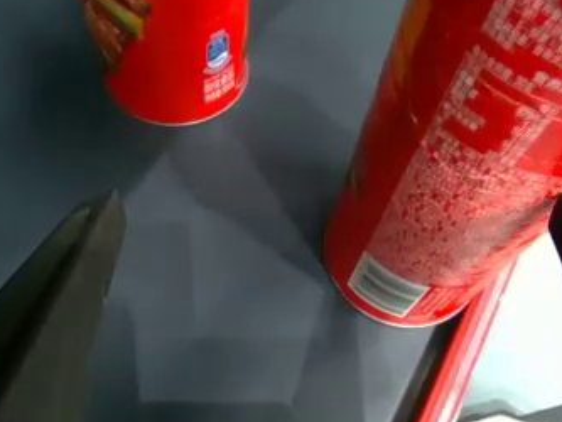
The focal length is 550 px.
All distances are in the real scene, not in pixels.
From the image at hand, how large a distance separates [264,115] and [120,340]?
118 mm

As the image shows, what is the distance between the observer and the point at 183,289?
21.8 centimetres

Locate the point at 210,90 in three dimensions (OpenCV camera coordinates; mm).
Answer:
(-30, -51, 240)

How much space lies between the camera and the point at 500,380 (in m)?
1.166

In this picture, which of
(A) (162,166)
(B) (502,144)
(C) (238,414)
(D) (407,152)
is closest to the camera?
(B) (502,144)

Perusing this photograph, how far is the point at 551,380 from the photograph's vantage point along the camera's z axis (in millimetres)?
1177

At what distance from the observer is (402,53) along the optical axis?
0.445 ft

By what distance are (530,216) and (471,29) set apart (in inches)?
2.24

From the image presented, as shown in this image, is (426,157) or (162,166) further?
(162,166)

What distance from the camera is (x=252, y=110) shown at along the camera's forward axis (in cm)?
26.1

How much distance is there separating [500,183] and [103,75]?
0.181 metres

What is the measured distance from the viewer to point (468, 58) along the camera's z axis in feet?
0.379

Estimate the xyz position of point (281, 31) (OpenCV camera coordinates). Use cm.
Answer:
(0.0, -9.0, 28.5)

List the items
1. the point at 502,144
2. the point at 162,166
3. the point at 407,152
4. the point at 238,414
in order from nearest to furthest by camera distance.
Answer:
1. the point at 502,144
2. the point at 407,152
3. the point at 238,414
4. the point at 162,166

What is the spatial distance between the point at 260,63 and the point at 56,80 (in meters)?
0.095

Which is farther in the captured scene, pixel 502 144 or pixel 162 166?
pixel 162 166

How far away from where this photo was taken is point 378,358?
210 millimetres

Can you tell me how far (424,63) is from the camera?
0.127m

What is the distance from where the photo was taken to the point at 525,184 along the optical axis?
0.132m

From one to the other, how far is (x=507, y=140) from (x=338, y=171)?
5.02 inches

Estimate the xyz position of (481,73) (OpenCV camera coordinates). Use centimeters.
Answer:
(4.2, -2.9, 11.6)

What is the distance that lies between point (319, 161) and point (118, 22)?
0.099 m

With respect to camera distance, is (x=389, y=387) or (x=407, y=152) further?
(x=389, y=387)
